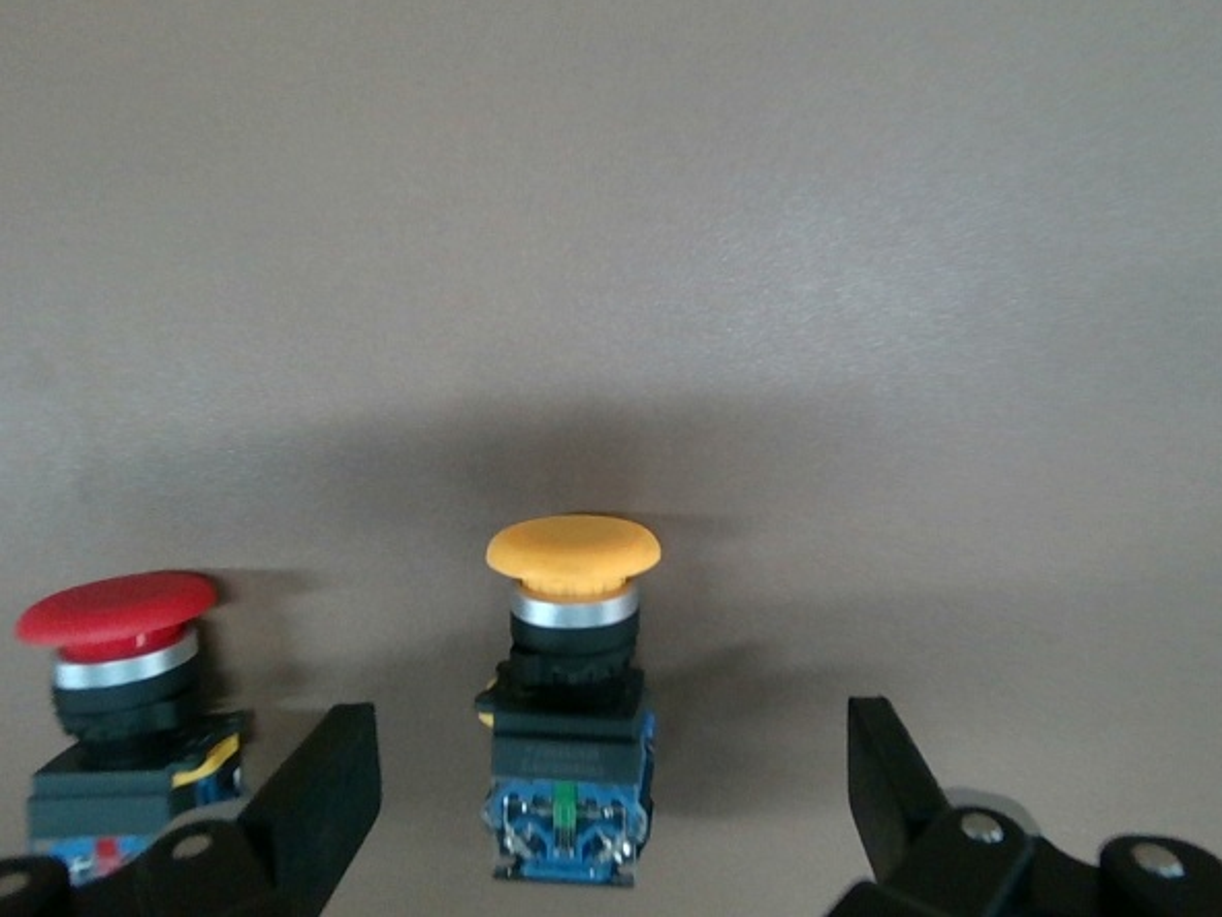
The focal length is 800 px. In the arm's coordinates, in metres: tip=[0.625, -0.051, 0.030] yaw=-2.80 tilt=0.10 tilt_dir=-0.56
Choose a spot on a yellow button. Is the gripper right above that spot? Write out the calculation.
Yellow button: pixel (572, 690)
Spot straight below the gripper: (623, 678)
Gap right in the picture ≈ -0.011 m
Gap up in the picture ≈ -0.001 m
Picture right, in the arm's axes = (cos(yaw), sin(yaw)) = (cos(-2.80), sin(-2.80)) = (-0.942, -0.335)
Picture up, in the arm's axes = (-sin(yaw), cos(yaw)) = (0.335, -0.942)
Move = gap right · picture right + gap up · picture up = -0.011 · (-0.942, -0.335) + (-0.001) · (0.335, -0.942) = (0.010, 0.005) m
Goal = tip + move = (0.625, -0.051) + (0.010, 0.005) = (0.635, -0.046) m
Length of the move = √(0.010² + 0.005²) = 0.011 m
Lined up (within 0.02 m)? 0.011 < 0.02, so yes
